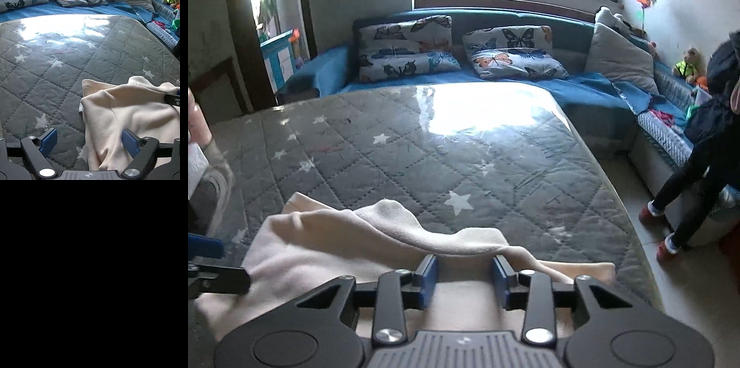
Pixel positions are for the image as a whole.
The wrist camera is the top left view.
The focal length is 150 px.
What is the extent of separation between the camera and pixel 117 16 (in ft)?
1.563

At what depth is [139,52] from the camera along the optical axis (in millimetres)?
348

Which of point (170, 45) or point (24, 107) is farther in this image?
point (170, 45)

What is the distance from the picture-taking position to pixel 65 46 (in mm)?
304

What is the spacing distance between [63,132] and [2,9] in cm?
135.8

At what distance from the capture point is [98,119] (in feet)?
0.597

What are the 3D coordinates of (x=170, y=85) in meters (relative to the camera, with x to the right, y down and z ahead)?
(0.164, -0.011, 0.265)

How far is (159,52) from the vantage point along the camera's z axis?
37.5 centimetres

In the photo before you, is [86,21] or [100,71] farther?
[86,21]

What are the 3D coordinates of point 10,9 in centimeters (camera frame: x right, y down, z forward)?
(-72.4, -73.7, 103.7)

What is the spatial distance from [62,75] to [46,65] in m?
0.038

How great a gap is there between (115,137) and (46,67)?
16.9 cm

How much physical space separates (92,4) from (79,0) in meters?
0.162

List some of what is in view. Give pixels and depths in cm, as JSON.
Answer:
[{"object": "cream fleece garment", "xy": [138, 114], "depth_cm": 19.7}, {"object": "quilted grey cover", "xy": [42, 67], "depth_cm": 25.1}]

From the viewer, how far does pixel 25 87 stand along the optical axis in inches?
8.62

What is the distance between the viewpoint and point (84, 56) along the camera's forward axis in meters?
0.291

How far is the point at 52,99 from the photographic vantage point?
0.708 ft

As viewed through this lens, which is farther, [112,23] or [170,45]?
[170,45]
